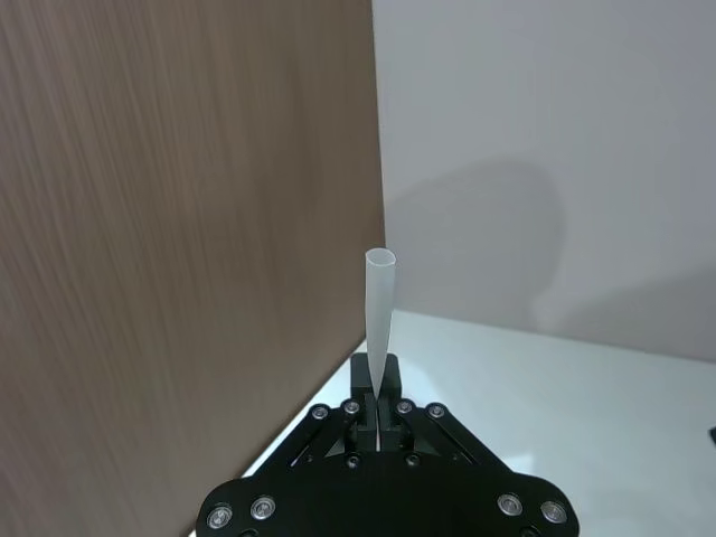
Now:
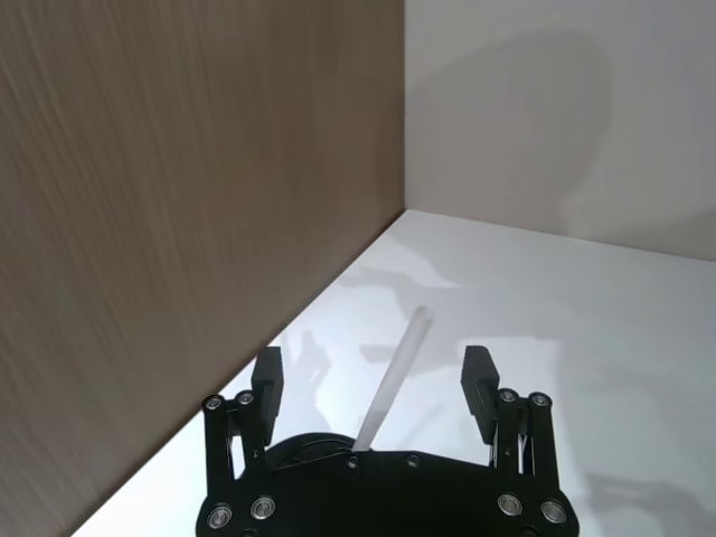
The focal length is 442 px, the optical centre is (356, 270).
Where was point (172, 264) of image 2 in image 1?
[168, 395]
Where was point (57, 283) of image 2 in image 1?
[63, 428]
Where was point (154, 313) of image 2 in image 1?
[150, 443]
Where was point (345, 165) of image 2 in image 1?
[329, 279]
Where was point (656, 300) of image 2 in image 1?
[627, 397]
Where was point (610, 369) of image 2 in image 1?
[585, 474]
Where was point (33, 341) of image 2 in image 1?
[36, 486]
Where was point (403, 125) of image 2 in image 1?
[383, 235]
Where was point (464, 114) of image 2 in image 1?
[438, 225]
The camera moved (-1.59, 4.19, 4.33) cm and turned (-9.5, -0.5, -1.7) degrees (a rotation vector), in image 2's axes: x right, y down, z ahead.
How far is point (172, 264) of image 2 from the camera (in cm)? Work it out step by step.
In image 1: (168, 395)
Lens distortion: small
Without the rotation = (168, 395) rotated by (9.5, 0.5, 1.7) degrees = (176, 313)
Disparity in y = 313 - 264 = 49 px
Pixels from centre = 313 - 270 = 43 px
Depth = (focal length * move down - pixels from centre * move ahead) / disparity = (442 * 4.19 - 43 * 4.33) / 49 = (1851.98 - 186.19) / 49 = 1665.79 / 49 = 34.0 cm
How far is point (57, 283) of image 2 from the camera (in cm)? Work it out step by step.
In image 1: (63, 428)
Lens distortion: small
Without the rotation = (63, 428) rotated by (9.5, 0.5, 1.7) degrees = (77, 341)
Disparity in y = 341 - 283 = 58 px
Pixels from centre = 341 - 270 = 71 px
Depth = (focal length * move down - pixels from centre * move ahead) / disparity = (442 * 4.19 - 71 * 4.33) / 58 = (1851.98 - 307.43) / 58 = 1544.55 / 58 = 26.6 cm
